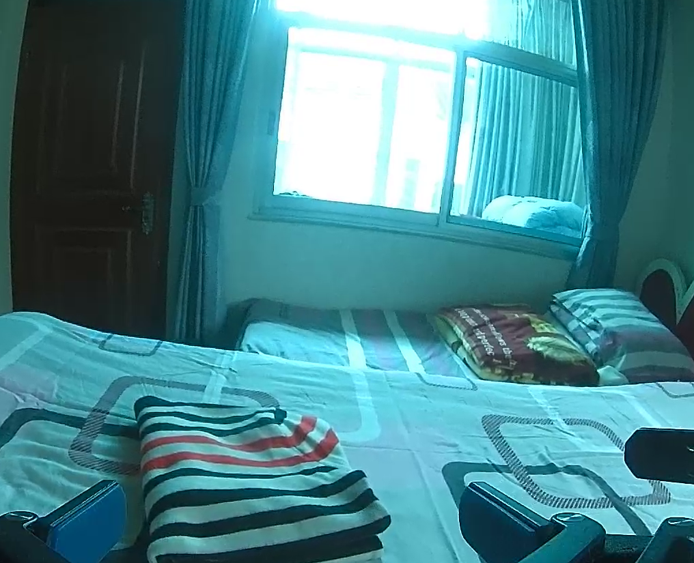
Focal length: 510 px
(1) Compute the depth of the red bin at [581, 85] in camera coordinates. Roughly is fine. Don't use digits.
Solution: no red bin in view
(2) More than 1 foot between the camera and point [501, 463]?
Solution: yes
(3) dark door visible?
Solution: yes
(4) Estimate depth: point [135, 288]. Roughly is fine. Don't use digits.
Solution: seven feet
